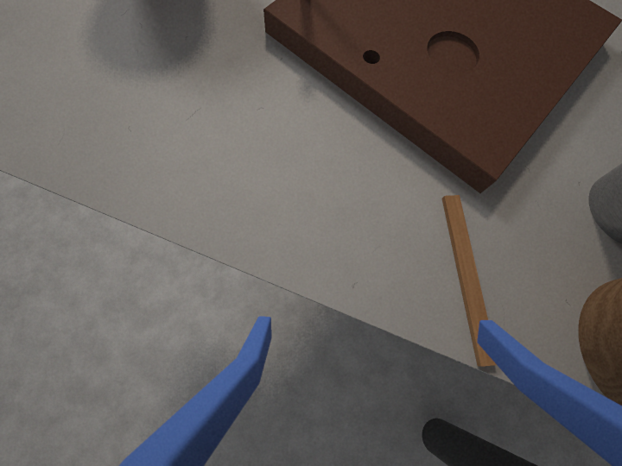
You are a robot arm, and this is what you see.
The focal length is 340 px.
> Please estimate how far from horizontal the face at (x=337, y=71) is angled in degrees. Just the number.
90
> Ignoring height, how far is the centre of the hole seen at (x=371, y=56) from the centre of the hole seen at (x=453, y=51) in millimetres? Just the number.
54
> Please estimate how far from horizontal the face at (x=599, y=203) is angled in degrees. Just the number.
84
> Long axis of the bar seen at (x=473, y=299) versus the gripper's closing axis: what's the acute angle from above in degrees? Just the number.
85
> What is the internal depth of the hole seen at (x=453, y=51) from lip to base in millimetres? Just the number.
4
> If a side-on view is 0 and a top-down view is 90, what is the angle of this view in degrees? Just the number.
71
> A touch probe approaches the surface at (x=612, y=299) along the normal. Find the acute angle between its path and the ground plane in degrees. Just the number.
3
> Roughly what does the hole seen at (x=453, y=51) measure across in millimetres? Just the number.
34
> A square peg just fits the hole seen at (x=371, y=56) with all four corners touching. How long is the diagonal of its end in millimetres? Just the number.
11
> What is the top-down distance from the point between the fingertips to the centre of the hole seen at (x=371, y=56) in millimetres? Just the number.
166
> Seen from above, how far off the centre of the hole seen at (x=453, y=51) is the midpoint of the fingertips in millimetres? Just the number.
185
